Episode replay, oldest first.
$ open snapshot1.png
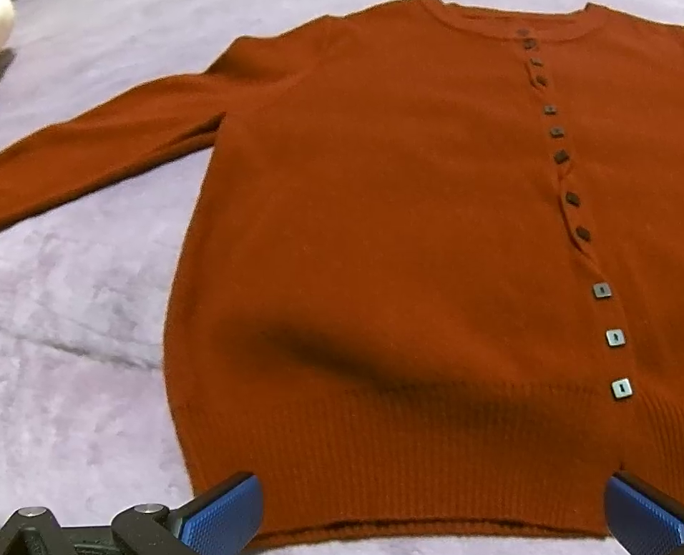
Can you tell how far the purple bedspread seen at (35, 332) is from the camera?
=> about 321 mm
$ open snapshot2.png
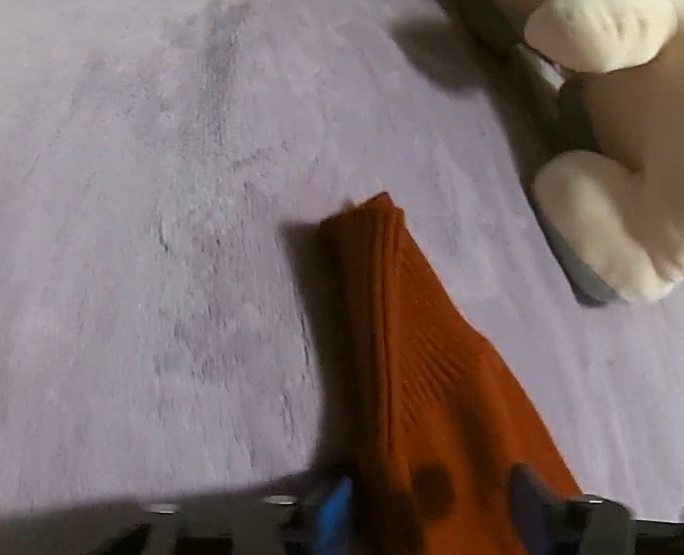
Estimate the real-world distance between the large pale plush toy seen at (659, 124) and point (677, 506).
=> about 255 mm
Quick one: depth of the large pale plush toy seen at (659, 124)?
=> about 278 mm
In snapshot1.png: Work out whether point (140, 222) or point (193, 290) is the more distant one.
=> point (140, 222)
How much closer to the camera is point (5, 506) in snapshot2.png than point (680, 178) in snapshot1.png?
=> 218 mm
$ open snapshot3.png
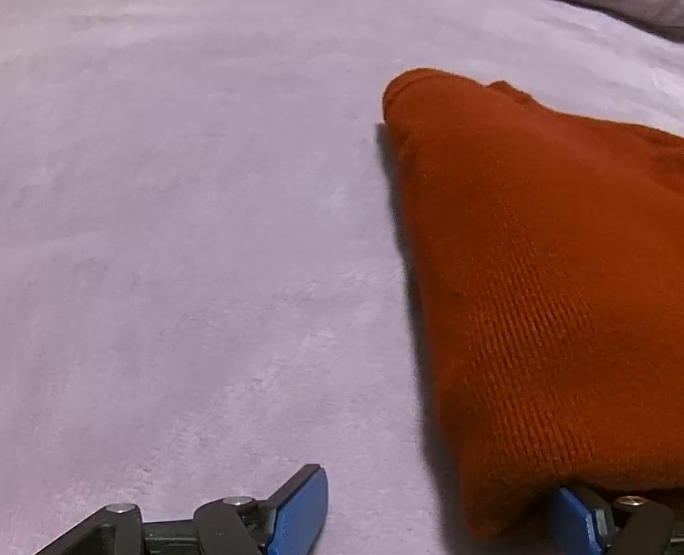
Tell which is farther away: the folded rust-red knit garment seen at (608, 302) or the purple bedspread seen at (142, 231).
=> the purple bedspread
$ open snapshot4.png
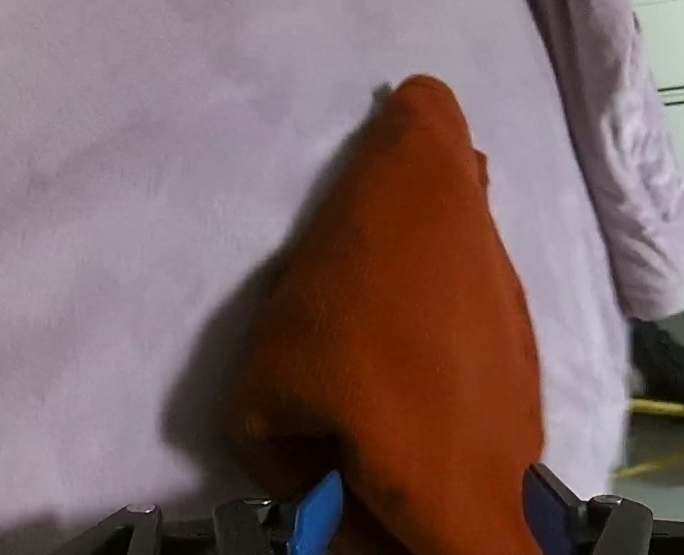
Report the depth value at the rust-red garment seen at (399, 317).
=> about 182 mm
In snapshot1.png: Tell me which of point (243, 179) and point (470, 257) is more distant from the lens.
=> point (243, 179)
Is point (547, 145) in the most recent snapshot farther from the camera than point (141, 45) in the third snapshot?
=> yes
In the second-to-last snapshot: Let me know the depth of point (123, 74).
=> about 346 mm
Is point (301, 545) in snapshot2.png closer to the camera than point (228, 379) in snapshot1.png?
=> yes
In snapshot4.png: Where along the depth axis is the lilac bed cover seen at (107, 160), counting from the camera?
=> about 142 mm
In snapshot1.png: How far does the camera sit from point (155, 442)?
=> about 275 mm
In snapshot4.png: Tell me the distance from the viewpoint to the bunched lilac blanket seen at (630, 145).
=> about 790 mm
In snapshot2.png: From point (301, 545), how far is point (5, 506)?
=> about 70 mm
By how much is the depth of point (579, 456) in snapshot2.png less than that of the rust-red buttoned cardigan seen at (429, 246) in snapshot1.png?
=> 67 mm
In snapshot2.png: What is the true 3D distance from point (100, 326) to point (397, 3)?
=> about 308 mm
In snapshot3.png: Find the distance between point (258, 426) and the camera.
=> about 168 mm
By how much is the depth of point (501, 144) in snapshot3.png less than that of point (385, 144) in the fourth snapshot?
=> 40 mm
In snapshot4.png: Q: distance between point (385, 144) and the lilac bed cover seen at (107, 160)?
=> about 136 mm
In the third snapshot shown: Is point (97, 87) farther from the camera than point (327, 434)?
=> yes
